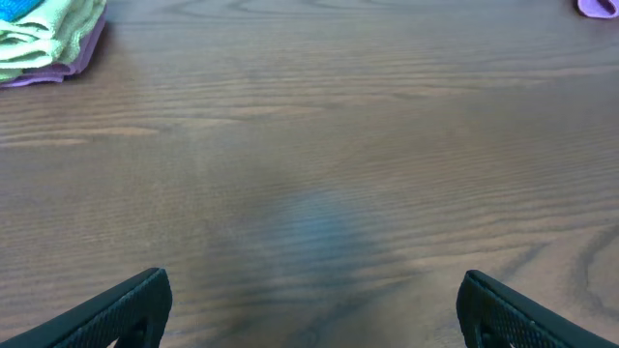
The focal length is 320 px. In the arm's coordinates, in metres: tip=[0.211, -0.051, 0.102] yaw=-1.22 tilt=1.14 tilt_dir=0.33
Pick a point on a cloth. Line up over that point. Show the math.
Cloth: pixel (48, 73)
Going straight down, the gripper lands: below the picture
Offset right in the picture: about -0.260 m
Offset up in the picture: about 0.239 m
Picture right, in the arm's axes = (cos(yaw), sin(yaw)) = (cos(-1.22), sin(-1.22)) = (0.344, -0.939)
Picture up, in the arm's axes = (-sin(yaw), cos(yaw)) = (0.939, 0.344)
Move = offset right * picture right + offset up * picture up = -0.260 * (0.344, -0.939) + 0.239 * (0.939, 0.344) = (0.135, 0.326) m
Goal = tip + move = (0.211, -0.051) + (0.135, 0.326) = (0.346, 0.275) m
Length of the move = sqrt(0.135^2 + 0.326^2) = 0.353 m
Lined up before the move (within 0.02 m)? 0.353 >= 0.02, so no
